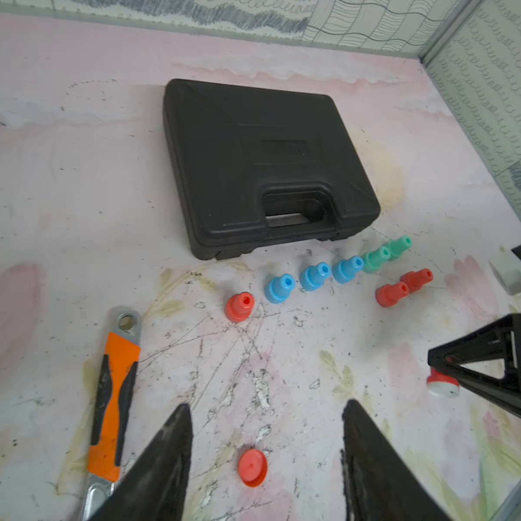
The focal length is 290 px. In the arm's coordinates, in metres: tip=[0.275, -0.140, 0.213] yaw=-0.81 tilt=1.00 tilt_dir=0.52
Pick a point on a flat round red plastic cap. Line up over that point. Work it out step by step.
Flat round red plastic cap: at (252, 466)
Where the gripper would land: (191, 419)
Gap right in the image ~ 0.057 m
Gap up in the image ~ -0.035 m
Image right, in the arm's axes = (cos(yaw), sin(yaw)) = (cos(-0.81), sin(-0.81)) = (0.689, -0.724)
Image up, in the arm's axes = (-sin(yaw), cos(yaw)) = (0.724, 0.689)
Move = gap right * image right + gap up * image up = 0.057 * (0.689, -0.724) + (-0.035) * (0.724, 0.689) = (0.014, -0.065) m
Goal = tip + move = (0.275, -0.140) + (0.014, -0.065) = (0.289, -0.205) m
Distance to move = sqrt(0.014**2 + (-0.065)**2) = 0.066 m
Lined up before moving (within 0.02 m)? 0.066 >= 0.02, so no
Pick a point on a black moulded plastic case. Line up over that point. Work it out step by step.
Black moulded plastic case: at (262, 159)
Where the gripper would land: (191, 419)
Gap right in the image ~ 0.039 m
Gap up in the image ~ 0.234 m
Image right, in the arm's axes = (cos(yaw), sin(yaw)) = (cos(-0.81), sin(-0.81)) = (0.689, -0.724)
Image up, in the arm's axes = (-sin(yaw), cos(yaw)) = (0.724, 0.689)
Move = gap right * image right + gap up * image up = 0.039 * (0.689, -0.724) + 0.234 * (0.724, 0.689) = (0.196, 0.133) m
Goal = tip + move = (0.275, -0.140) + (0.196, 0.133) = (0.471, -0.007) m
Distance to move = sqrt(0.196**2 + 0.133**2) = 0.237 m
Lined up before moving (within 0.02 m)? 0.237 >= 0.02, so no
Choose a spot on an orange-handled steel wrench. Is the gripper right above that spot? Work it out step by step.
Orange-handled steel wrench: at (113, 392)
Where the gripper would land: (191, 419)
Gap right in the image ~ -0.066 m
Gap up in the image ~ 0.017 m
Image right, in the arm's axes = (cos(yaw), sin(yaw)) = (cos(-0.81), sin(-0.81)) = (0.689, -0.724)
Image up, in the arm's axes = (-sin(yaw), cos(yaw)) = (0.724, 0.689)
Move = gap right * image right + gap up * image up = -0.066 * (0.689, -0.724) + 0.017 * (0.724, 0.689) = (-0.033, 0.059) m
Goal = tip + move = (0.275, -0.140) + (-0.033, 0.059) = (0.242, -0.081) m
Distance to move = sqrt((-0.033)**2 + 0.059**2) = 0.068 m
Lined up (within 0.02 m)? 0.068 >= 0.02, so no
